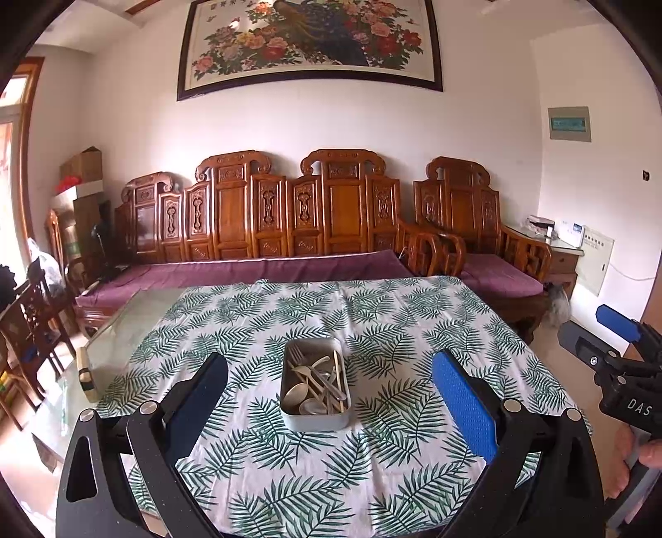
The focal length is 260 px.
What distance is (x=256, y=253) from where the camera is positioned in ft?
4.978

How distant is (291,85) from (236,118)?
408 millimetres

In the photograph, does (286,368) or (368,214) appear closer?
(286,368)

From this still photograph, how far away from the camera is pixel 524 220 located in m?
1.608

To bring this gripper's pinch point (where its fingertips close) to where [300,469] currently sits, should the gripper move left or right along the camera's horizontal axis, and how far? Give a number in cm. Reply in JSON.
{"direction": "left", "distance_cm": 4.8}

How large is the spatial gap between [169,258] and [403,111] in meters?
1.837

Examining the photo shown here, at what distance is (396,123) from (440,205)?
0.608 metres

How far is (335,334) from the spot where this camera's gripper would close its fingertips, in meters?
0.533

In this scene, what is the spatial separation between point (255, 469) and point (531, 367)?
0.654 metres

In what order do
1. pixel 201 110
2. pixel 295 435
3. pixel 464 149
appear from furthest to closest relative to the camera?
pixel 464 149
pixel 201 110
pixel 295 435

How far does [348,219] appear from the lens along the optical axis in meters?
1.503

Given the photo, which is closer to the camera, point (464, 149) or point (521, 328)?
point (521, 328)

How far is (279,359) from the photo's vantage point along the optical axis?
22.26 inches

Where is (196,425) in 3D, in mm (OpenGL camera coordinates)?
(-54, -57, -80)

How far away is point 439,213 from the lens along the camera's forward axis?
1.515 meters

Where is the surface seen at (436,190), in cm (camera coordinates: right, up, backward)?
(68.8, 59.5, -148.5)

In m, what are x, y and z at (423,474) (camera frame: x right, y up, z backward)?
(0.146, -0.304, -0.296)

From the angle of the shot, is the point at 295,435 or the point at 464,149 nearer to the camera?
the point at 295,435

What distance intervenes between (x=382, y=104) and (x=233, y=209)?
1.158 metres

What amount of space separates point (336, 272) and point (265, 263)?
1.398 ft

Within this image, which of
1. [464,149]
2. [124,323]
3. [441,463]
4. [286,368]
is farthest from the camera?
[464,149]

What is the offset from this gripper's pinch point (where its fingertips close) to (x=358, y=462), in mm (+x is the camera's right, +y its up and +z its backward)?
(44, -254, -200)

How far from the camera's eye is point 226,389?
47.1 cm

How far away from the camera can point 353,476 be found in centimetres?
30.8

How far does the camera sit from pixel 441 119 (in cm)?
133.9

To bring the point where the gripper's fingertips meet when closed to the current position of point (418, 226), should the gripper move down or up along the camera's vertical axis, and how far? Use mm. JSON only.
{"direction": "up", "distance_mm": 340}

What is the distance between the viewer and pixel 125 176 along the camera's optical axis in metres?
1.336
